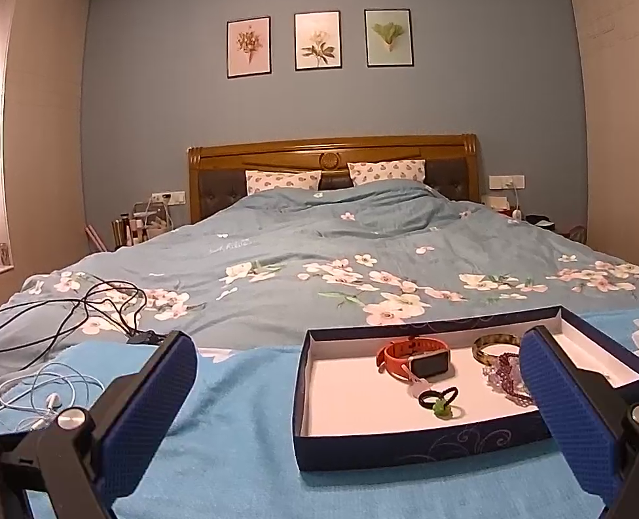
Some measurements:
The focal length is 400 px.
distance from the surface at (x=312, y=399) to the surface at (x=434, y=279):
703 millimeters.
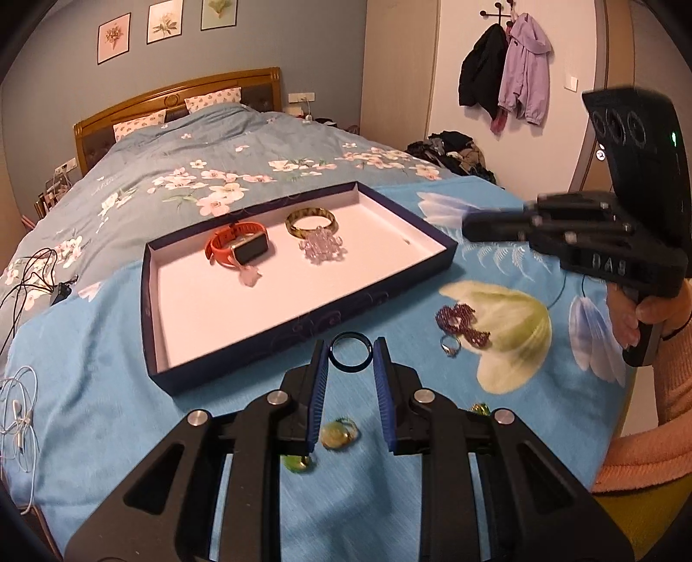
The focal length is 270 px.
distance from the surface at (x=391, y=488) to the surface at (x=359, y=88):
2860 millimeters.
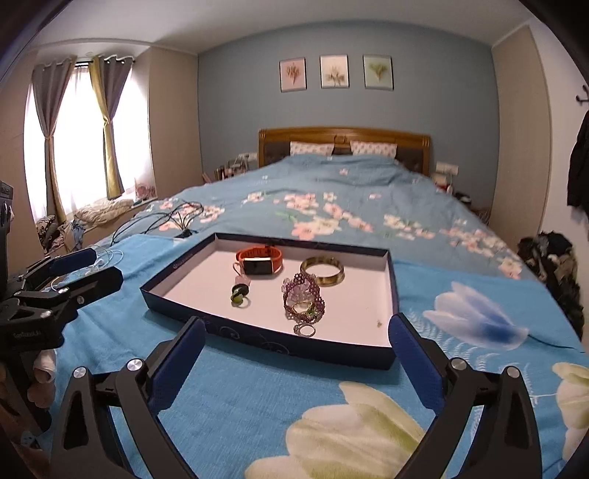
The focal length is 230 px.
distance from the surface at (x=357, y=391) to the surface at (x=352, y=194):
985 millimeters.
